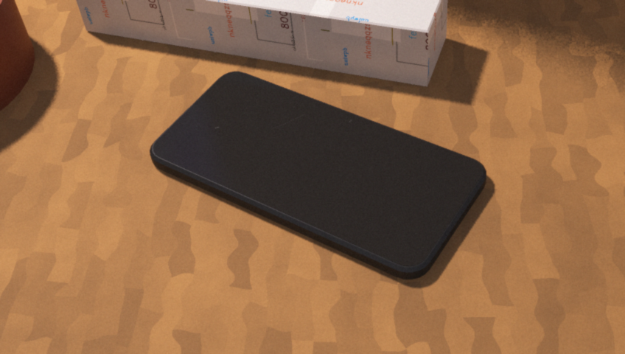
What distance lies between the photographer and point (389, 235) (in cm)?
37.6

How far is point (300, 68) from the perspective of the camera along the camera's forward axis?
1.535ft

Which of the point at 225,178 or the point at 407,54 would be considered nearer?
the point at 225,178

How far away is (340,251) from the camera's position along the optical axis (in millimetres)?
381

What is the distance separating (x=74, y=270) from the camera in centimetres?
38.8

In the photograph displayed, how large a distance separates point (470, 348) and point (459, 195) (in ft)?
0.240

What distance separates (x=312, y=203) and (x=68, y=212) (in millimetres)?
116

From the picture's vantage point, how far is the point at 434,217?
38.1 cm

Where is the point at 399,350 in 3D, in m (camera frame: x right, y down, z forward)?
(0.034, 0.068, 0.347)

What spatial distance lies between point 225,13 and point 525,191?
0.588 ft

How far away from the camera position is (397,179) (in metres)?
0.397

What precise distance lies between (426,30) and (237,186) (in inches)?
4.65

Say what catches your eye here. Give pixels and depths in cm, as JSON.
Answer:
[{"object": "phone", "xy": [323, 172], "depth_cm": 40.4}]

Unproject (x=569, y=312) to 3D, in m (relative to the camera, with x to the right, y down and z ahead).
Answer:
(0.103, 0.054, 0.353)

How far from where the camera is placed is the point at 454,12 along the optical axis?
0.490m

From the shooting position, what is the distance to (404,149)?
0.410m

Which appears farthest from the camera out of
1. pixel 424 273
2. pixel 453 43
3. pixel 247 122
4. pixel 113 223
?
pixel 453 43

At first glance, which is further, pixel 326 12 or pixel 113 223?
pixel 326 12
